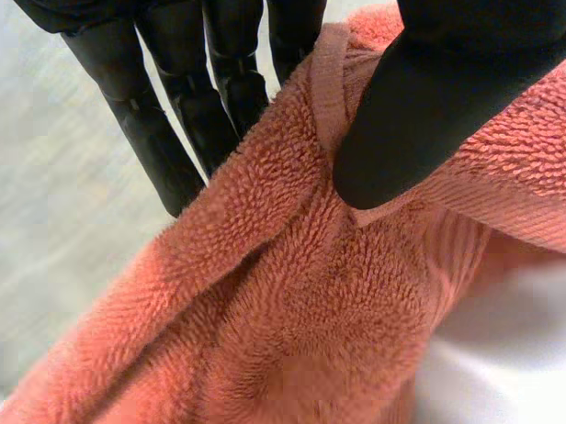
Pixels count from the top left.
### Estimate depth: the point at (70, 306). Use centimeters.
Estimated at 46.7 centimeters.

### Estimate depth: the point at (15, 273). Use centimeters.
Estimated at 43.6 centimeters.

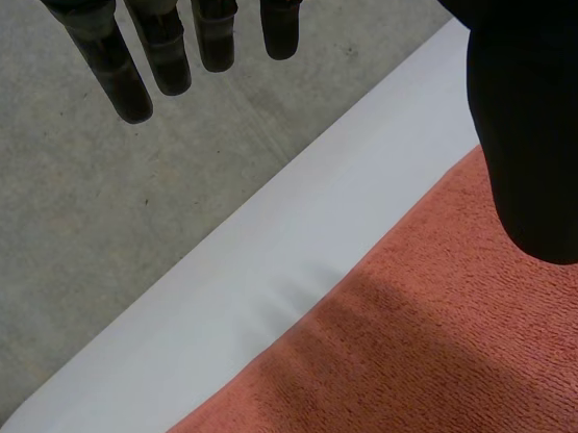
### Estimate depth: the counter at (220, 314). Use centimeters.
Estimated at 39.2 centimeters.

### Estimate depth: the orange towel at (458, 355). Use centimeters.
Estimated at 19.6 centimeters.

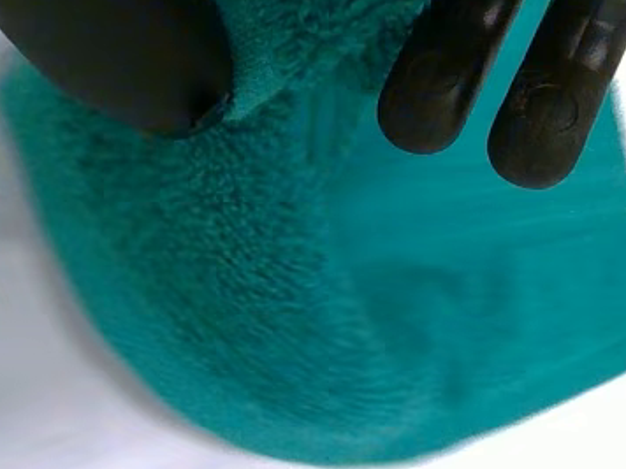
### Estimate depth: the point at (540, 408). Use centimeters.
Estimated at 29.0 centimeters.

### Estimate depth: the point at (34, 383). Use centimeters.
Estimated at 16.1 centimeters.

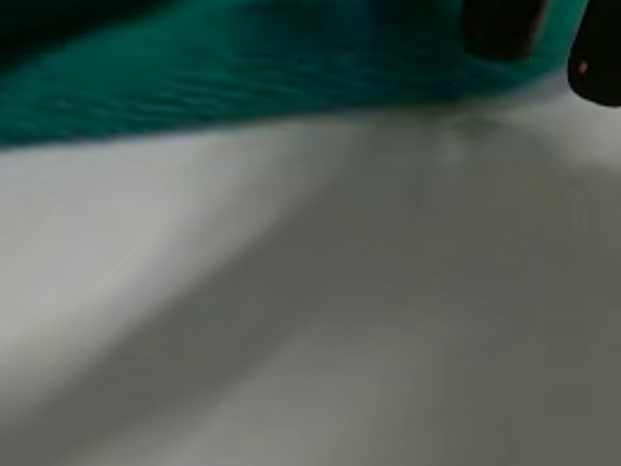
### Estimate depth: the point at (460, 191). Use centimeters.
Estimated at 17.1 centimeters.

### Estimate depth: the point at (308, 126). Use centimeters.
Estimated at 18.5 centimeters.

